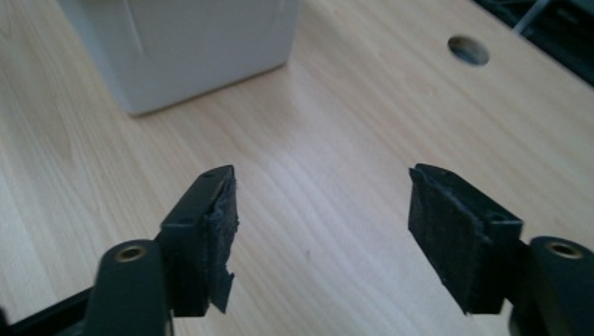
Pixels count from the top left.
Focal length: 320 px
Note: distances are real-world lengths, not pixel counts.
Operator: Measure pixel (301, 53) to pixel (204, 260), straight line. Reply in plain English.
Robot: My estimate is 28.2cm.
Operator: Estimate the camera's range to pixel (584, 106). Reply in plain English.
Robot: About 34.0cm from the camera.
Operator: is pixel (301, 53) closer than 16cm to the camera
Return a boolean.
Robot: false
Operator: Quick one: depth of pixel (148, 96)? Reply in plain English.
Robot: Estimated at 23.7cm.
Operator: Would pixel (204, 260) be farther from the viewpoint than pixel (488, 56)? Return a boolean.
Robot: false
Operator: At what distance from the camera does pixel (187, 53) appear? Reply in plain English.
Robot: Roughly 22.5cm.
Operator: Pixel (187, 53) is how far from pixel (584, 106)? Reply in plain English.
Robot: That's roughly 40.2cm.
